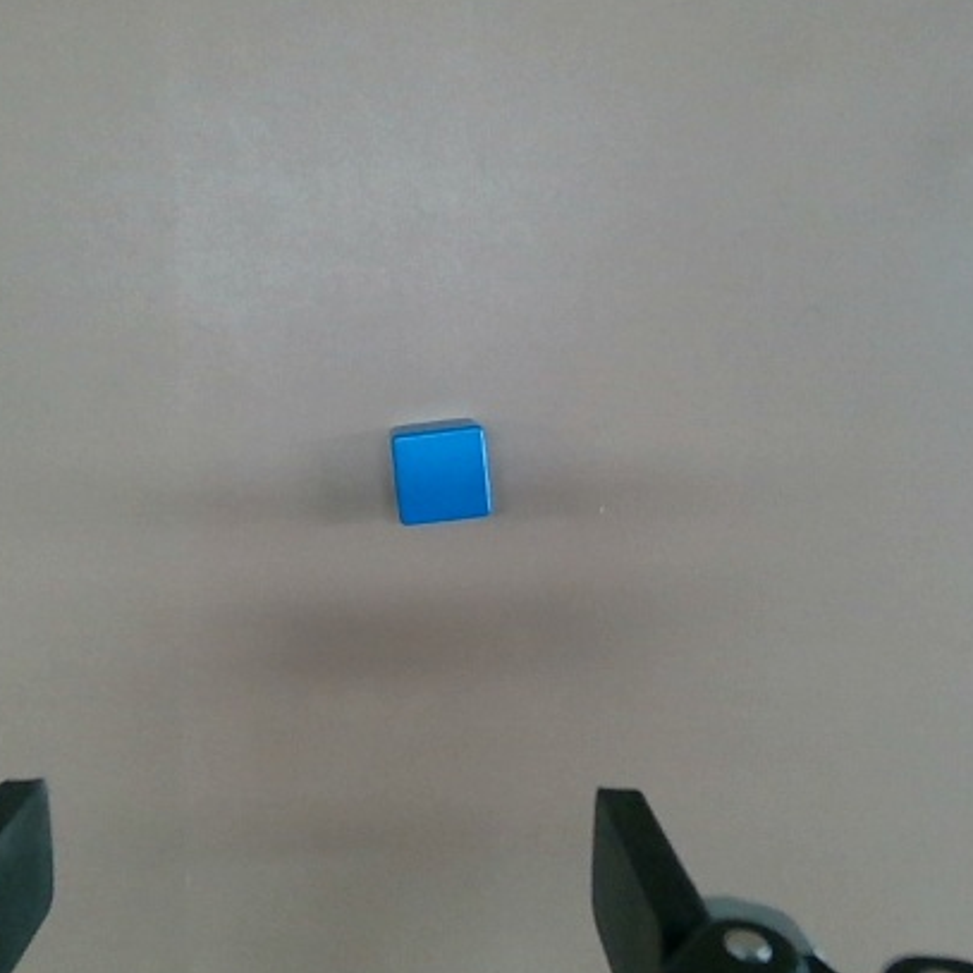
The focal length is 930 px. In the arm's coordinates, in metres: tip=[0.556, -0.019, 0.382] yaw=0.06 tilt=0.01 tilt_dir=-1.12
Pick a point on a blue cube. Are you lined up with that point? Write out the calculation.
Blue cube: at (441, 460)
Going straight down, the gripper lands at: (364, 490)
Gap right in the picture: about 0.042 m
Gap up in the picture: about 0.022 m
Picture right, in the arm's axes = (cos(yaw), sin(yaw)) = (cos(0.06), sin(0.06)) = (0.998, 0.060)
Picture up, in the arm's axes = (-sin(yaw), cos(yaw)) = (-0.060, 0.998)
Move = gap right * picture right + gap up * picture up = 0.042 * (0.998, 0.060) + 0.022 * (-0.060, 0.998) = (0.041, 0.024) m
Goal = tip + move = (0.556, -0.019) + (0.041, 0.024) = (0.597, 0.005) m
Length of the move = sqrt(0.041^2 + 0.024^2) = 0.048 m
Lined up (within 0.02 m)? 0.048 >= 0.02, so no
